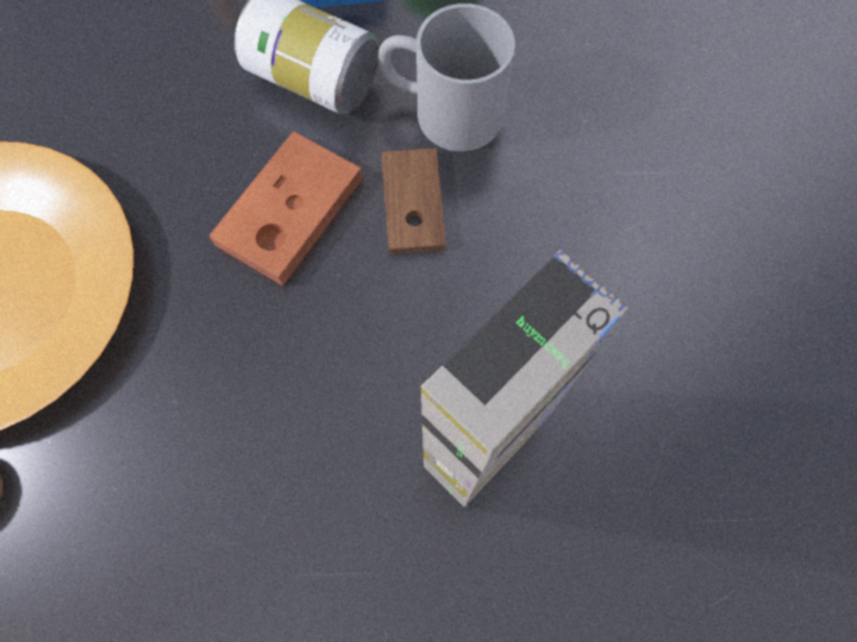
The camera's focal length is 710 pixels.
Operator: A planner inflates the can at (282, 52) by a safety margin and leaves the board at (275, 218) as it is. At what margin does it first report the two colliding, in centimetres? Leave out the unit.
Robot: 3.3
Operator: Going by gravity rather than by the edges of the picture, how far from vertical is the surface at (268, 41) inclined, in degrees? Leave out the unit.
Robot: 49
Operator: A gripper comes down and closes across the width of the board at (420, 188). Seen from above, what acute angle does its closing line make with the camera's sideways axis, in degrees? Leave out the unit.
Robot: 5
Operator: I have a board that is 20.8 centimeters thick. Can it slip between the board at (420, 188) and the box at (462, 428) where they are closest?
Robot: no
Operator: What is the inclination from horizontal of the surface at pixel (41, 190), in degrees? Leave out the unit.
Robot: 21
